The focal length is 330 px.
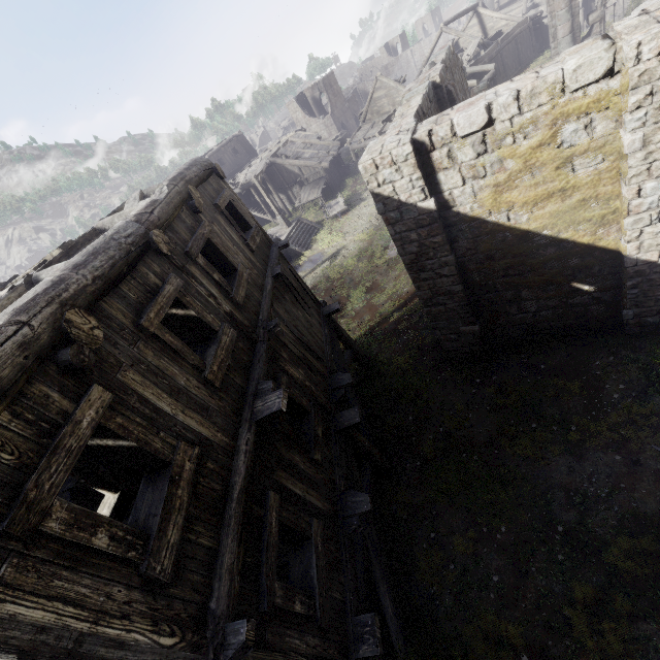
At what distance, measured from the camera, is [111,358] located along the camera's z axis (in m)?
3.65

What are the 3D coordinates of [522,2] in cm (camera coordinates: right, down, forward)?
(2064, -3513, 3541)

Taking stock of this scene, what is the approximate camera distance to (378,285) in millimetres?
19109

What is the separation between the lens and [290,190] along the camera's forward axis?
118ft

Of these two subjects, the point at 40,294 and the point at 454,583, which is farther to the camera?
the point at 454,583

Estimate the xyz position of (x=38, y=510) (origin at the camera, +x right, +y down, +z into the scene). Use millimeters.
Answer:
(-2179, 1354, 2469)

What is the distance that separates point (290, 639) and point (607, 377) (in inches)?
350

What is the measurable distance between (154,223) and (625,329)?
1103 centimetres

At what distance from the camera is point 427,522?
8172 millimetres

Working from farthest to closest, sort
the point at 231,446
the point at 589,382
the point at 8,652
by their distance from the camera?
1. the point at 589,382
2. the point at 231,446
3. the point at 8,652

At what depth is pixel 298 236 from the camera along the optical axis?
27.5 meters

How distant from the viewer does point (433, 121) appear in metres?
7.09

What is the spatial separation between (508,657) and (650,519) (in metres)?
3.48

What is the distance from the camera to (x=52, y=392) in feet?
9.75

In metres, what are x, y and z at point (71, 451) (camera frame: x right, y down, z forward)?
(-2.21, 1.04, 2.82)

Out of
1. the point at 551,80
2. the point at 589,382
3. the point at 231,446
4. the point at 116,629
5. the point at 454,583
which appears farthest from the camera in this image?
the point at 589,382

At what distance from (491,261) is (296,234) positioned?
69.2 ft

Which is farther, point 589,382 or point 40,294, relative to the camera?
point 589,382

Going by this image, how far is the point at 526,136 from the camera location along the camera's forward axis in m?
6.39

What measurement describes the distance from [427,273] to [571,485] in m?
5.91

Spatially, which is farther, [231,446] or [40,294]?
[231,446]

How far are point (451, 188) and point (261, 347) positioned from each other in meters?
5.60

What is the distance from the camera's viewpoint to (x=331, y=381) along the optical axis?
880 cm
